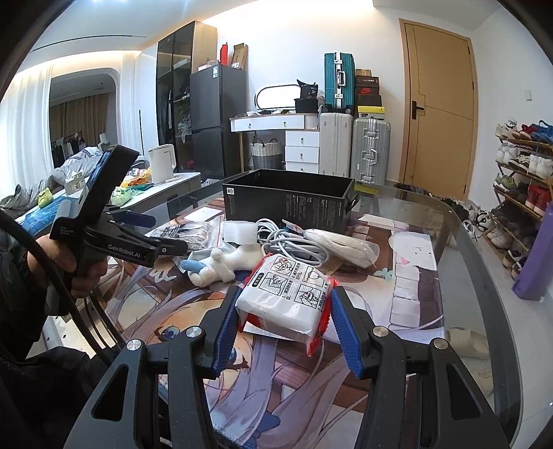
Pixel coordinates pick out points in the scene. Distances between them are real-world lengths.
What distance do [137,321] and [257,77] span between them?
2.79 meters

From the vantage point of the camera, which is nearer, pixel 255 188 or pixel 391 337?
pixel 391 337

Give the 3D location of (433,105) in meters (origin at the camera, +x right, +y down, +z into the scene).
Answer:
(1.582, -1.443, 1.533)

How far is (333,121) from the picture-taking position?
5.466ft

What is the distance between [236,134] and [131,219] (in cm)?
234.3

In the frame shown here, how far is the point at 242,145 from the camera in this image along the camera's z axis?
2284 millimetres

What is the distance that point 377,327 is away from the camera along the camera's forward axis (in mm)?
75

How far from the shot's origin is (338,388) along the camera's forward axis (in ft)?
0.39

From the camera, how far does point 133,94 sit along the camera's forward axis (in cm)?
215.0

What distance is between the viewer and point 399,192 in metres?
0.57

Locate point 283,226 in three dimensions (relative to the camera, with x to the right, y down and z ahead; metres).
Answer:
(-0.005, -0.017, 0.283)

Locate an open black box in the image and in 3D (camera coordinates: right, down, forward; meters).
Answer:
[289,199], at (0.003, -0.050, 0.261)

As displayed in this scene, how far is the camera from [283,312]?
100 millimetres

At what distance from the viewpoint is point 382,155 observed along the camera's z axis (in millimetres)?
1640

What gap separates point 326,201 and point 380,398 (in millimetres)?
221

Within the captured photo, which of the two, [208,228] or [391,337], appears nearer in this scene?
[391,337]

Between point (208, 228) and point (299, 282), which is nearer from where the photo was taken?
point (299, 282)

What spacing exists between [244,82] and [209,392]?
9.466 ft
